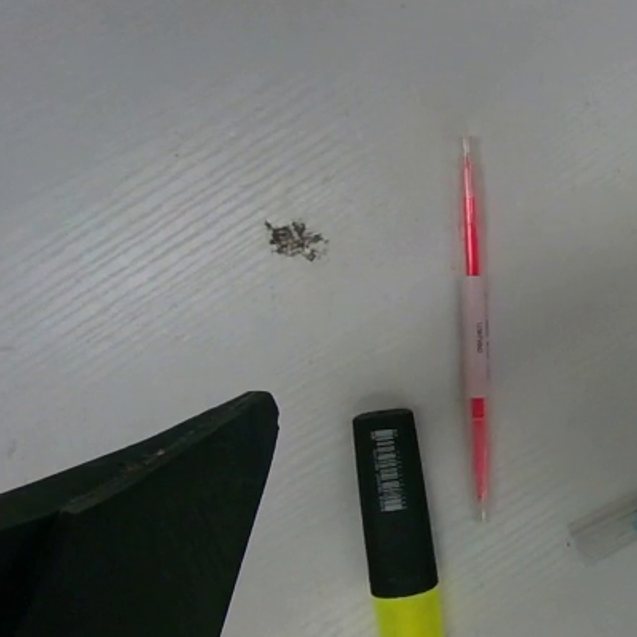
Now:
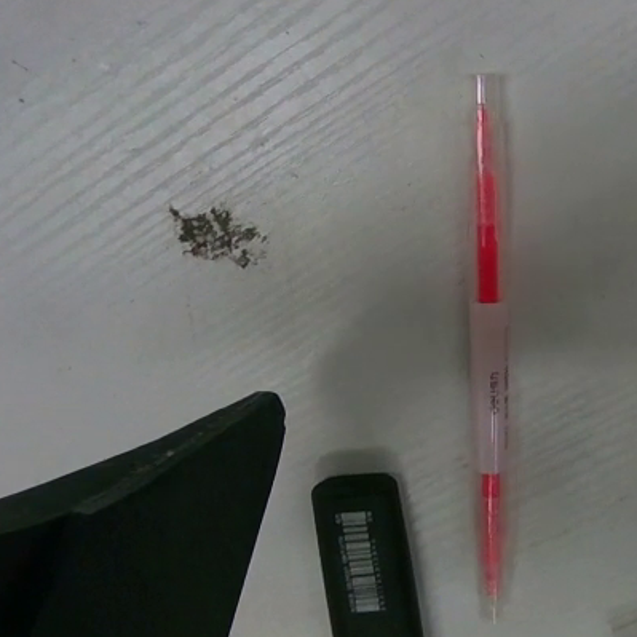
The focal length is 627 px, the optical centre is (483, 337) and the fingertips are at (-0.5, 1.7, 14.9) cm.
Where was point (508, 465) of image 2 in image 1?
[491, 392]
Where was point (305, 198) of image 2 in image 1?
[354, 214]
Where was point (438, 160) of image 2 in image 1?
[439, 189]
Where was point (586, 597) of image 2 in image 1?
[552, 507]
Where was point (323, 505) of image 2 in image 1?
[361, 428]
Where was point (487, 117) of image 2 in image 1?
[469, 162]
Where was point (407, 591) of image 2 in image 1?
[420, 497]
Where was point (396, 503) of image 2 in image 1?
[412, 431]
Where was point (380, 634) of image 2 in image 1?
[401, 530]
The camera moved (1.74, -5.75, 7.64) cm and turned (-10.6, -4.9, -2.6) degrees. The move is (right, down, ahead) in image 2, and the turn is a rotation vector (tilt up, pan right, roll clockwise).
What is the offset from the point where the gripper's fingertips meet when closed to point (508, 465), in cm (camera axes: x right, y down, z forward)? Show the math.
Same point in image 1: (491, 392)
Lens distortion: small
With the camera's turn undone = (491, 392) rotated by (10.6, 4.9, 2.6) degrees = (545, 277)
Parallax in y = 277 - 465 = -188 px
Pixels from centre = 277 - 337 = -60 px
Depth = (focal length * move down - pixels from centre * move ahead) / parallax = (627 * (-5.75) - (-60) * 7.64) / (-188) = (-3605.25 - (-458.4)) / (-188) = -3146.85 / (-188) = 16.7 cm
Right of the camera = (x - centre x) * depth / focal length = (508 - 483) * 16.7 / 627 = 0.7 cm
Down from the camera = (y - centre y) * depth / focal length = (465 - 337) * 16.7 / 627 = 3.4 cm
From the fingertips = (right, down, depth) - fingertips = (0.7, 3.4, 16.7) - (-0.5, 1.7, 14.9) = (1.2, 1.7, 1.8) cm
Between the fingers? no
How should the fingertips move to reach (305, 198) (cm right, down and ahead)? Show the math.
Same point in image 1: (354, 214)
Lens distortion: small
With the camera's turn undone = (354, 214) rotated by (10.6, 4.9, 2.6) degrees = (412, 85)
Parallax in y = 85 - 198 = -113 px
Pixels from centre = 85 - 337 = -252 px
Depth = (focal length * move down - pixels from centre * move ahead) / parallax = (627 * (-5.75) - (-252) * 7.64) / (-113) = (-3605.25 - (-1925.28)) / (-113) = -1679.97 / (-113) = 14.9 cm
Right of the camera = (x - centre x) * depth / focal length = (305 - 483) * 14.9 / 627 = -4.2 cm
Down from the camera = (y - centre y) * depth / focal length = (198 - 337) * 14.9 / 627 = -3.3 cm
From the fingertips = (right, down, depth) - fingertips = (-4.2, -3.3, 14.9) - (-0.5, 1.7, 14.9) = (-3.7, -5.0, 0.0) cm
Between the fingers? no
